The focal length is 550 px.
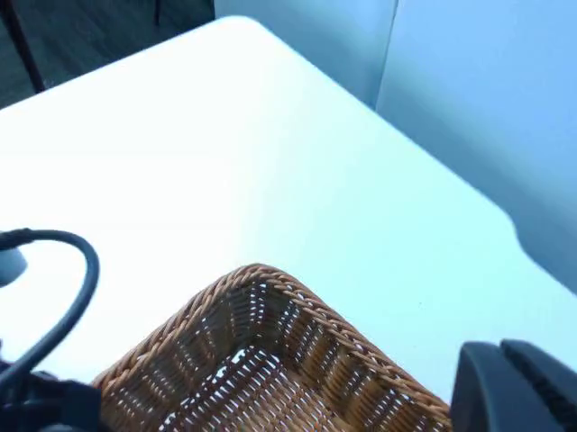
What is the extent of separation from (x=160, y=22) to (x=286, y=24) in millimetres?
1422

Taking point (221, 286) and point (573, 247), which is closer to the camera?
point (221, 286)

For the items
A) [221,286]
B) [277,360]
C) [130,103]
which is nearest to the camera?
[221,286]

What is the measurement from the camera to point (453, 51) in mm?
655

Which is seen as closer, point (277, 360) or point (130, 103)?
point (277, 360)

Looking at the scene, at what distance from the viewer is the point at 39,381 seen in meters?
0.255

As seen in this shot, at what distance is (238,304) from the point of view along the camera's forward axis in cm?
43.8

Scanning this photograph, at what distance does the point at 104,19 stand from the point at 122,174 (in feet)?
5.926

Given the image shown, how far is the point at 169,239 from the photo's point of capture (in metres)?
0.556

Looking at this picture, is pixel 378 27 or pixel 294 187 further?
pixel 378 27

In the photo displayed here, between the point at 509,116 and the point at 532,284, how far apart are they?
19.9 centimetres

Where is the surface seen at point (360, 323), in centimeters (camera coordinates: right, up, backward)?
(6.8, -8.6, -51.5)

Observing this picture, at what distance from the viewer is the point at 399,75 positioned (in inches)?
29.46

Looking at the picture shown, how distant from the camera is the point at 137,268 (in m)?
0.533

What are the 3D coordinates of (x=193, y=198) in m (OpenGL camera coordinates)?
(-0.101, 0.036, -0.590)

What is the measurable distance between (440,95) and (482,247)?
8.94 inches

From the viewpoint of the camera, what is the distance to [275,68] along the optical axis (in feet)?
2.399

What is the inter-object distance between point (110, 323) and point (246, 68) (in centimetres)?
39.1

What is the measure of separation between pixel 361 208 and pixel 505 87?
0.211 metres

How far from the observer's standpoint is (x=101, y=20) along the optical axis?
7.042ft

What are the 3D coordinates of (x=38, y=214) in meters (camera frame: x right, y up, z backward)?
(-0.253, 0.017, -0.562)

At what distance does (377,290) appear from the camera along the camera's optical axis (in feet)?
1.765

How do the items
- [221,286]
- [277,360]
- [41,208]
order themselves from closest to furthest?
[221,286], [277,360], [41,208]
